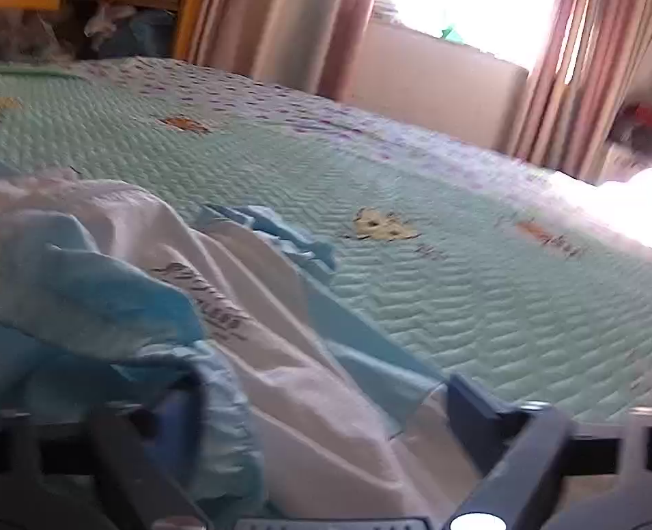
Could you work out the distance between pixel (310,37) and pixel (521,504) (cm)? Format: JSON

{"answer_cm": 239.2}

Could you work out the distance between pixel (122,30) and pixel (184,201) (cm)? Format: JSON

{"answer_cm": 197.9}

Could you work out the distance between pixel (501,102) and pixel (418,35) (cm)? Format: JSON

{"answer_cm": 51.8}

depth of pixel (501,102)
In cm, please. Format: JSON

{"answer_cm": 229.2}

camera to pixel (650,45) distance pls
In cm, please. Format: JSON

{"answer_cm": 195.9}

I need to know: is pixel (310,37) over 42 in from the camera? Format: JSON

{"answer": true}

